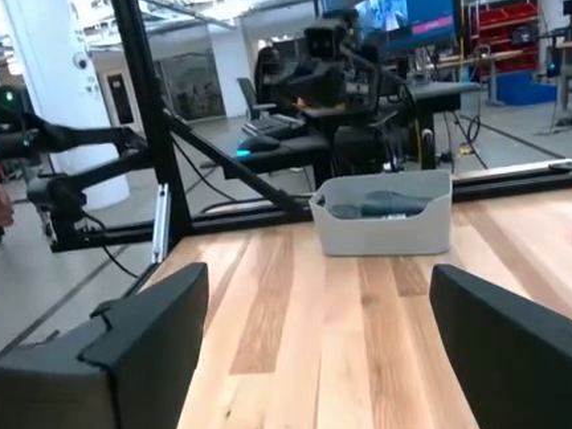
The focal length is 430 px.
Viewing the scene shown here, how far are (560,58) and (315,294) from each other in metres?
6.035

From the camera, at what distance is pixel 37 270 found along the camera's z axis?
3.301 m

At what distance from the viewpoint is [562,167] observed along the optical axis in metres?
0.767

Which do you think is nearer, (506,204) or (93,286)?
(506,204)

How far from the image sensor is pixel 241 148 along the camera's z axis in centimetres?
119.4

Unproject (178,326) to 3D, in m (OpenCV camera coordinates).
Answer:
(-0.021, 0.022, 0.083)

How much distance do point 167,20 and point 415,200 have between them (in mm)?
5137

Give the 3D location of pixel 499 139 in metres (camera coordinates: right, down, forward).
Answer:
(2.223, -0.779, 4.454)

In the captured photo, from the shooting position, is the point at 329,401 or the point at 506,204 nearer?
the point at 329,401

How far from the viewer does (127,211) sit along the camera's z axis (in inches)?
170.34

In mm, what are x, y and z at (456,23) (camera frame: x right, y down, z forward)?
(381, -429, 954)

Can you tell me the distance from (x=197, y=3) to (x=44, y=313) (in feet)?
12.833

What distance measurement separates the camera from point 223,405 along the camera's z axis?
1.241 ft

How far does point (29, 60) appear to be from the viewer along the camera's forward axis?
12.853 feet

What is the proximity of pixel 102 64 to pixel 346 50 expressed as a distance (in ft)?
17.091

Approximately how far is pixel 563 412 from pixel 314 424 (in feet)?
1.020

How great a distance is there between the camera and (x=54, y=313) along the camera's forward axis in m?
2.585

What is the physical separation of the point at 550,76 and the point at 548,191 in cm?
565.2

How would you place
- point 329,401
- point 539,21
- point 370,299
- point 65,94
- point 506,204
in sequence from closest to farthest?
point 329,401 < point 370,299 < point 506,204 < point 65,94 < point 539,21

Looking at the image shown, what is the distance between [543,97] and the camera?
552.0cm

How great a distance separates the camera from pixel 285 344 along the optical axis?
0.446 meters

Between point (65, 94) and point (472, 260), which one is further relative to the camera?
point (65, 94)

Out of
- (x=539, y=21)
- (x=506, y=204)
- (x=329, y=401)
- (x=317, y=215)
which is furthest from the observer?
(x=539, y=21)
